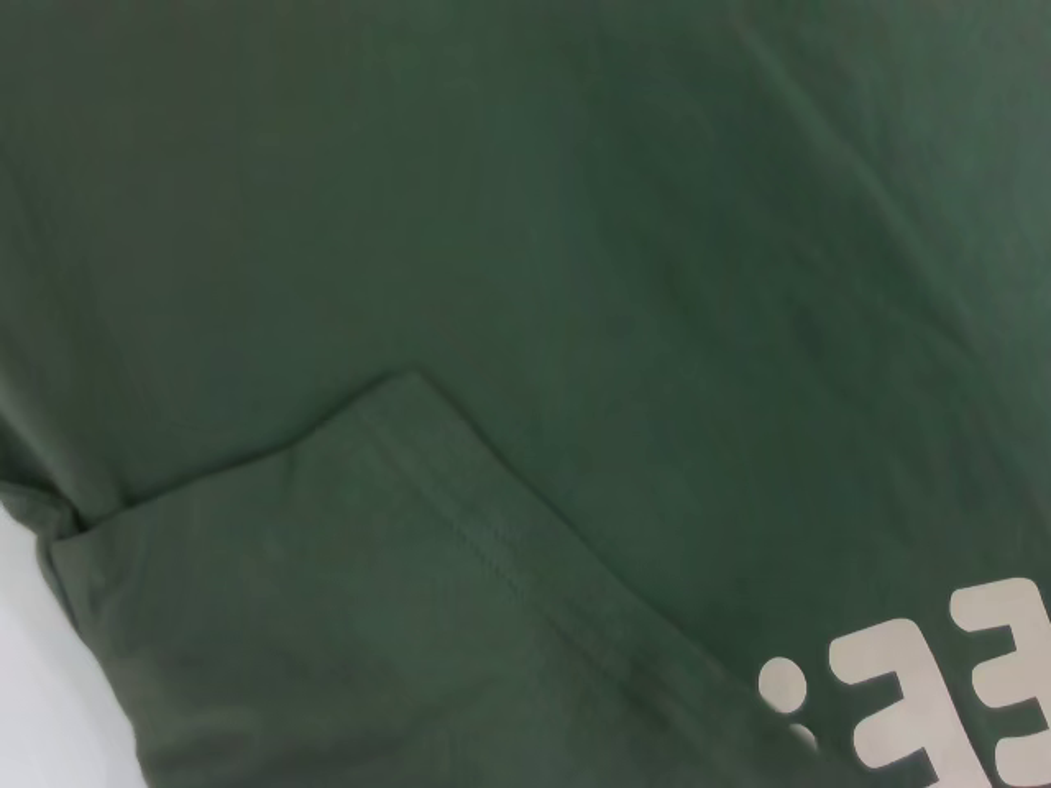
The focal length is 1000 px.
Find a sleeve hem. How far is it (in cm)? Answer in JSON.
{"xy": [493, 519], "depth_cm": 24.7}
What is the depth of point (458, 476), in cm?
24.9
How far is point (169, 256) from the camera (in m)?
0.25
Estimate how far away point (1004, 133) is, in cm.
34.1
